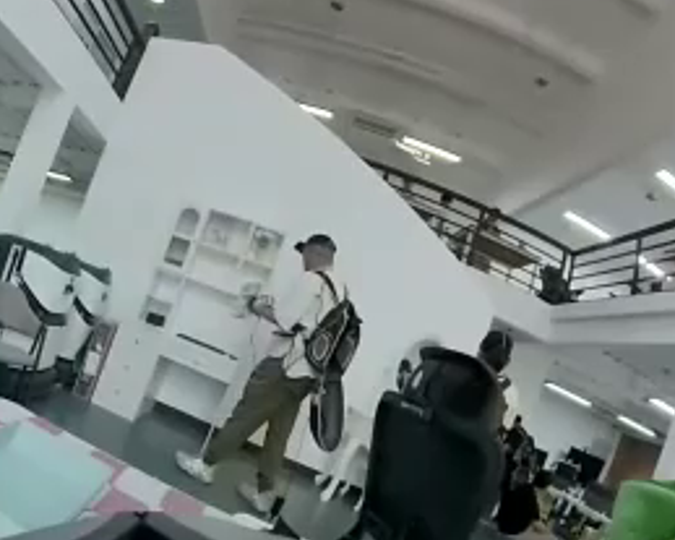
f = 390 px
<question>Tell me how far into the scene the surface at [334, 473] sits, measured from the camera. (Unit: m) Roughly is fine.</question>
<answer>Around 3.1 meters</answer>
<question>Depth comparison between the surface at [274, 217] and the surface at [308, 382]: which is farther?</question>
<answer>The surface at [274, 217]</answer>
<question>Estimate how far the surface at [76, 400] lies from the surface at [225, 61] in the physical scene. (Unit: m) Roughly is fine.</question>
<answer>Around 3.5 meters</answer>
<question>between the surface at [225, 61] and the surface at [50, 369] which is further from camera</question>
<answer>The surface at [225, 61]</answer>
